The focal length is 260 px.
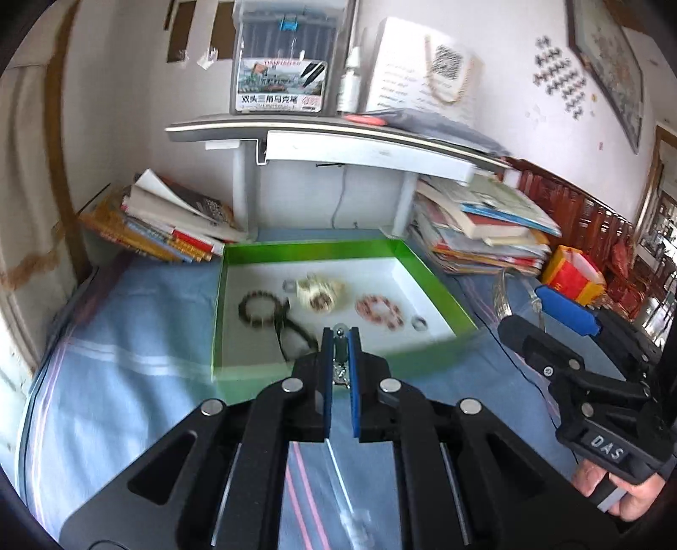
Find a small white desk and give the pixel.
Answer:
(338, 140)

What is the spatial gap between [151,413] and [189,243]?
27.7 cm

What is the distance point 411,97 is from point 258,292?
1.327ft

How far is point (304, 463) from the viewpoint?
7.37 inches

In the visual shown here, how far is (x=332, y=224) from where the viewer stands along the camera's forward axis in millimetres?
612

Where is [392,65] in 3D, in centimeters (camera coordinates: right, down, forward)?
(9.1, -33.6, 32.7)

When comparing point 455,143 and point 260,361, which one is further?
point 455,143

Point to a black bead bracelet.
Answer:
(259, 306)

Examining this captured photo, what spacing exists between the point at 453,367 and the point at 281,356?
21.8 cm

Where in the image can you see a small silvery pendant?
(340, 352)

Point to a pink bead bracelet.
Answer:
[379,310]

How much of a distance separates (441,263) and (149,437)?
1.758 ft

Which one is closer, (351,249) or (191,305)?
(191,305)

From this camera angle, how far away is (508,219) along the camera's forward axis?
39.5 cm

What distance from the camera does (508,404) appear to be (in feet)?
0.81

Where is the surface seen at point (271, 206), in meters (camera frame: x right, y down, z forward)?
(-0.144, -0.136, 0.545)

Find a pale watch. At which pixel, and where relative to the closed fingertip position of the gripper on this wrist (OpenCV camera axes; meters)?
(317, 292), offset (-0.027, -0.004, 0.203)

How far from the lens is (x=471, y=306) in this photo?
40.2cm

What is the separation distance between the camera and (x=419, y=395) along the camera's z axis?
0.239ft

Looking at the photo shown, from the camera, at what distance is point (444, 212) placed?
17.68 inches

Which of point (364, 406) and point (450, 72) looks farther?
point (450, 72)

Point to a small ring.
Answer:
(419, 324)

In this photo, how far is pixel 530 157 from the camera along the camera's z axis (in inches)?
24.66
